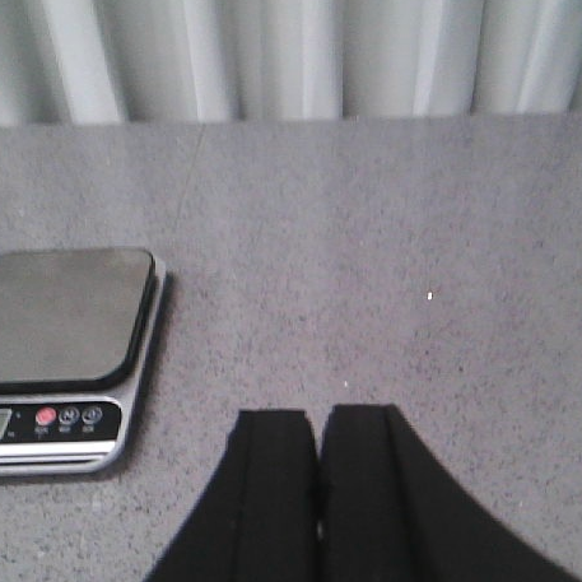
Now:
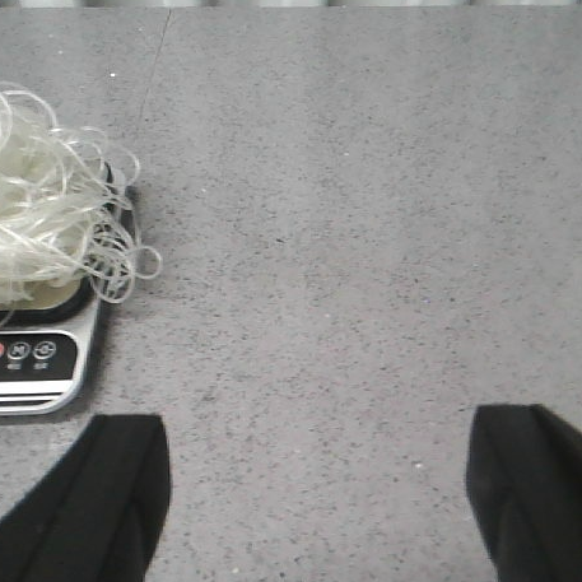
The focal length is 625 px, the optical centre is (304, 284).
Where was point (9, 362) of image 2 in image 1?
[60, 425]
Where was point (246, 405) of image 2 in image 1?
hidden
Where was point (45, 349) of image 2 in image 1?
[92, 414]
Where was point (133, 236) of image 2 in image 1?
[170, 315]
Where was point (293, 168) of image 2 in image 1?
[313, 256]
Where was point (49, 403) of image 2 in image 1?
[95, 462]
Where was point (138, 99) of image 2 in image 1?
[175, 200]
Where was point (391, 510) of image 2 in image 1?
hidden
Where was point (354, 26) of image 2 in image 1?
[367, 134]
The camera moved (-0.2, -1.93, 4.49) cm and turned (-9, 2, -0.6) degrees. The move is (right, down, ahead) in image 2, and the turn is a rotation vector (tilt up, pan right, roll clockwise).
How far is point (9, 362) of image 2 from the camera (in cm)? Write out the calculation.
Match in image 1: (60, 425)
Lens distortion: small
With the camera's turn undone = (60, 425) rotated by (9, -2, 0.6) degrees = (39, 323)
Disparity in y = 323 - 362 = -39 px
Pixels from centre = 323 - 284 = 39 px
Depth = (focal length × move down - pixels from centre × move ahead) / disparity = (625 × (-1.93) - 39 × 4.49) / (-39) = (-1206.25 - 175.11) / (-39) = -1381.36 / (-39) = 35.4 cm
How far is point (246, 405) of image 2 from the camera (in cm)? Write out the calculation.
Match in image 1: hidden, so can't triangulate
Depth by eye ≈ 36.2 cm
